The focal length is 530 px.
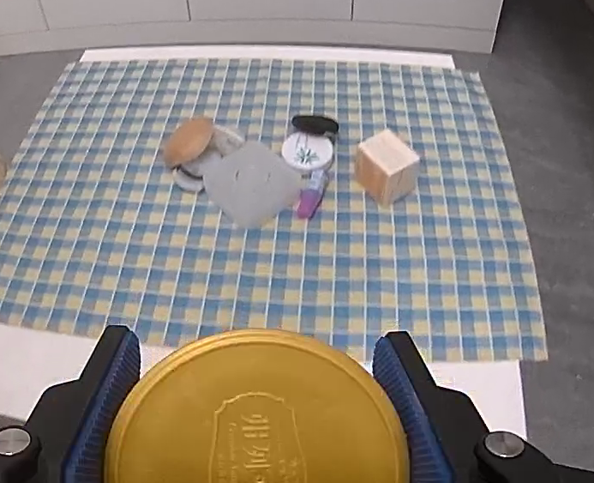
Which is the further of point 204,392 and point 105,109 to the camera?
point 105,109

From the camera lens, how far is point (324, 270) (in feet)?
1.650

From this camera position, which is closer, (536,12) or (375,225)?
(375,225)

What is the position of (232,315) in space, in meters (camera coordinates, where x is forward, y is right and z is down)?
(0.474, -0.057, 0.066)

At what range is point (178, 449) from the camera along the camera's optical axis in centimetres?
8.9

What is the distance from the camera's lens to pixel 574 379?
89.6 centimetres

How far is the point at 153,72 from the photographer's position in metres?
0.682

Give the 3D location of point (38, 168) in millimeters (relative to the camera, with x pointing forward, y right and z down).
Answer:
(578, -307, -85)

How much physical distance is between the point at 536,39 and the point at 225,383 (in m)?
1.778

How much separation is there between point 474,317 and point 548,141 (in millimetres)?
976

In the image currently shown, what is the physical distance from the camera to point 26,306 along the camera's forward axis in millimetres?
471

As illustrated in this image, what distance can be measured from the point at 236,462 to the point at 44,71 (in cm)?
165.5

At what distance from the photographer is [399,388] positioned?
0.328 feet

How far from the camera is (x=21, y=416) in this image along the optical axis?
0.408 metres

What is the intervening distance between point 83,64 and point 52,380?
47.9 centimetres

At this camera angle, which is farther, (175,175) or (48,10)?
(48,10)

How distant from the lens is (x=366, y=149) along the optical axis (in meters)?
0.525
